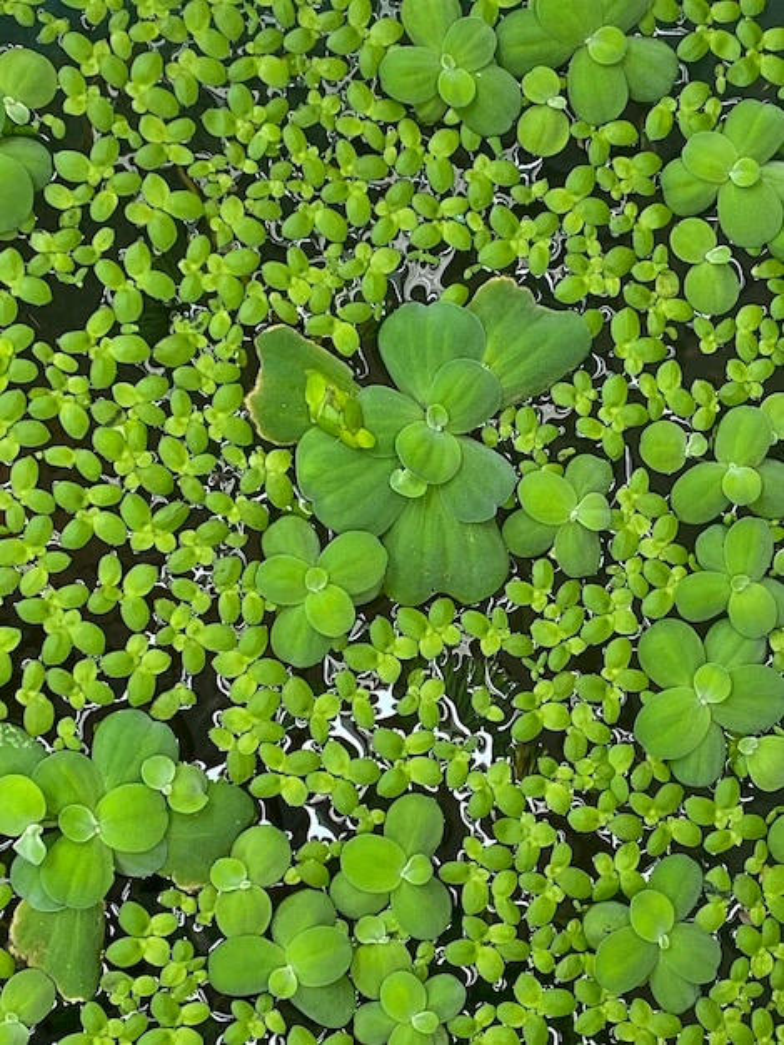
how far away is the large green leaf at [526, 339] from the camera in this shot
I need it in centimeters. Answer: About 28.5 cm
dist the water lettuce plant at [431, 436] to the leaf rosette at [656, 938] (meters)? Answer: About 0.084 m
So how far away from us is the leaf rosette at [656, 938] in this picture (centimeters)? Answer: About 28.0 cm
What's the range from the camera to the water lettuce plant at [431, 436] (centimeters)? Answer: About 27.5 cm
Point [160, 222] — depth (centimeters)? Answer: About 27.8 cm
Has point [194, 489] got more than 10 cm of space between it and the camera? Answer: Yes
